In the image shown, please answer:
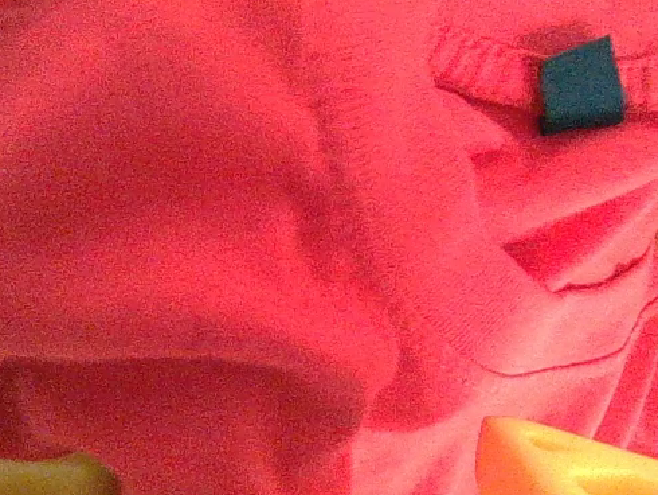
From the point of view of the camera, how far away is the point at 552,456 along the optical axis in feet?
0.246

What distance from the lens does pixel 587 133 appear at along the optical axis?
106 millimetres

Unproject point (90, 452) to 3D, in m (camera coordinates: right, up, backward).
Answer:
(-0.030, -0.026, -0.066)

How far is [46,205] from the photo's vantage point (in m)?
0.063

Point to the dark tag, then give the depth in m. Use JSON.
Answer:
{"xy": [579, 85], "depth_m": 0.102}

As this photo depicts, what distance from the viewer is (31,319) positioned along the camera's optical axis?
0.063 m

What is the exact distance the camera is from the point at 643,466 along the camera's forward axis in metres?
0.072

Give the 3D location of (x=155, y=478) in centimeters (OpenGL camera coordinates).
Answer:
(-2.2, -2.9, -6.5)

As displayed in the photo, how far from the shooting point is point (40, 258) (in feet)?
0.207

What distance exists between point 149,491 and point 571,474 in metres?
0.055

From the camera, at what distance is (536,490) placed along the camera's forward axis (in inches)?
2.78

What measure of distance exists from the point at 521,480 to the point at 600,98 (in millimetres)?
73

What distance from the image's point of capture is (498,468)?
0.085m

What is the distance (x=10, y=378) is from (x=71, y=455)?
0.014 meters

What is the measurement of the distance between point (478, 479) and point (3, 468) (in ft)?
0.249
